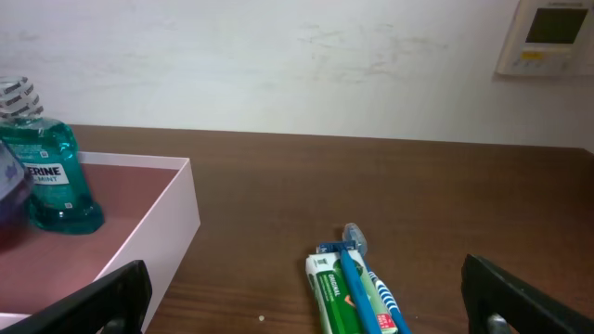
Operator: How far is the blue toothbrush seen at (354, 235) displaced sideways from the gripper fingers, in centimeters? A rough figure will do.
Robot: 6 cm right
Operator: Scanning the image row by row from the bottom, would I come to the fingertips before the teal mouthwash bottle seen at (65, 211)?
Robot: yes
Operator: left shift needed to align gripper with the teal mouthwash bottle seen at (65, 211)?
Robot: yes
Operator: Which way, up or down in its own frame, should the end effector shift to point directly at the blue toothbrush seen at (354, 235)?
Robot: down
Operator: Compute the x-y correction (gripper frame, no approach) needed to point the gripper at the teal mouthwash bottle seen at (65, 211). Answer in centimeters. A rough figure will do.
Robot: 25 cm left; 11 cm down
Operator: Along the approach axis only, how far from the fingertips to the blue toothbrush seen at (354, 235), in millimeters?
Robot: 196 mm
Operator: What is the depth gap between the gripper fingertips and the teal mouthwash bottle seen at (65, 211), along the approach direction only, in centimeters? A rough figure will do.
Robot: 21 cm
